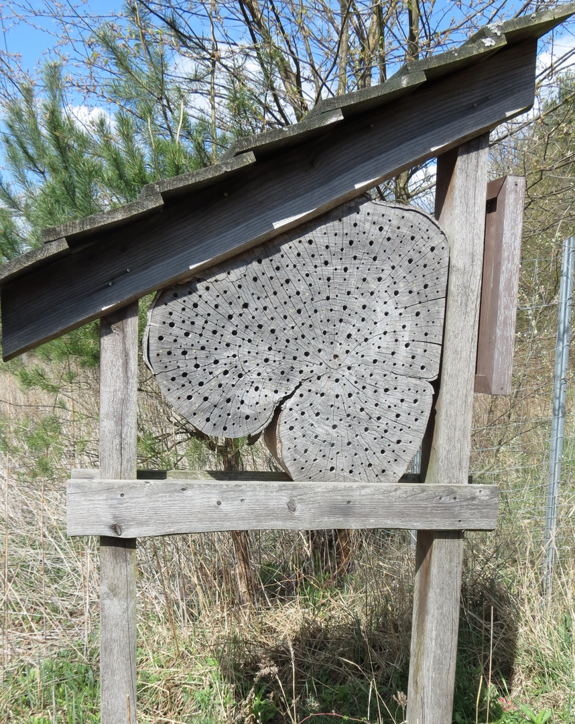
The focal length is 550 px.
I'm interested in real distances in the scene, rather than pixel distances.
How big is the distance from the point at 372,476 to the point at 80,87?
3.40 metres

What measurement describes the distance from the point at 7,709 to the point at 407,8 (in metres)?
5.02

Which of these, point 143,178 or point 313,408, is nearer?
point 313,408

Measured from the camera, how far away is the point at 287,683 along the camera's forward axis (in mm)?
2977

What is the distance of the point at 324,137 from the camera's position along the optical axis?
1724 mm

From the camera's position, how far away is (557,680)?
2736 mm

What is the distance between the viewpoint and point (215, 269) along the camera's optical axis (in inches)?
66.2

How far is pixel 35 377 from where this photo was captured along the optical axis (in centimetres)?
342

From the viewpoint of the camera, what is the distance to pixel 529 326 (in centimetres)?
605

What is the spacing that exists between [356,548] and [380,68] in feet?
11.0

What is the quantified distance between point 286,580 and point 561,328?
2337 millimetres

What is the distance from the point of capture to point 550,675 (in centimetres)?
281

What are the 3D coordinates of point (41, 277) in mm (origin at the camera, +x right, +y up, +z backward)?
(-696, 238, -1562)

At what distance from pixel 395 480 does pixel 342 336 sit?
0.52 m

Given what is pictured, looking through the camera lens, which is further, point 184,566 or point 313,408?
point 184,566

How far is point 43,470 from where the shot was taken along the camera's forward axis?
340 cm

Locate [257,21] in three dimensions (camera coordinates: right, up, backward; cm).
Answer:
(-21, 240, -390)

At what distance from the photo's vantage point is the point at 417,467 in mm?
4348

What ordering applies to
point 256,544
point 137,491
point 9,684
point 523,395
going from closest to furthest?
point 137,491 → point 9,684 → point 256,544 → point 523,395

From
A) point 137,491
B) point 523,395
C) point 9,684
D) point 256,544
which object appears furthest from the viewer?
point 523,395

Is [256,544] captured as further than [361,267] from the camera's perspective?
Yes

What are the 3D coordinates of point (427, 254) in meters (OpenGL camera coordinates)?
(0.46, 0.36, -1.84)

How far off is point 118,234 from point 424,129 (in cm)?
103
